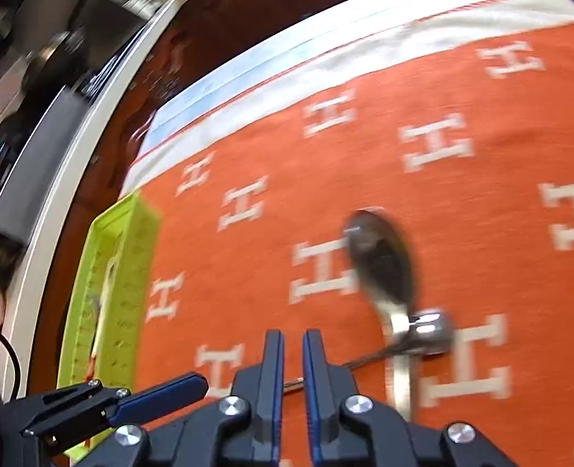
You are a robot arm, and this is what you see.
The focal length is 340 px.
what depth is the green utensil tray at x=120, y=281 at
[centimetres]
The green utensil tray at x=120, y=281 appears at a camera distance of 30 centimetres.
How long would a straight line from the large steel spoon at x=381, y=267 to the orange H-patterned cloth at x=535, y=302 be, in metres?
Going straight from the large steel spoon at x=381, y=267 to the orange H-patterned cloth at x=535, y=302 covers 0.09 metres.
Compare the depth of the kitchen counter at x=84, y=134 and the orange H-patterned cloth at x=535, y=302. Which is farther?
Of the kitchen counter at x=84, y=134 and the orange H-patterned cloth at x=535, y=302, the camera is farther from the kitchen counter.
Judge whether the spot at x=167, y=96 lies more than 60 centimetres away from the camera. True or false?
True.
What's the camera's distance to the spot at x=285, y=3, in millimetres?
The range from the camera to the spot at x=285, y=3 is 911 millimetres.
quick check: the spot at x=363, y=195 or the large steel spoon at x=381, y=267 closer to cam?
Of the large steel spoon at x=381, y=267 and the spot at x=363, y=195, the one nearer the lens is the large steel spoon at x=381, y=267.
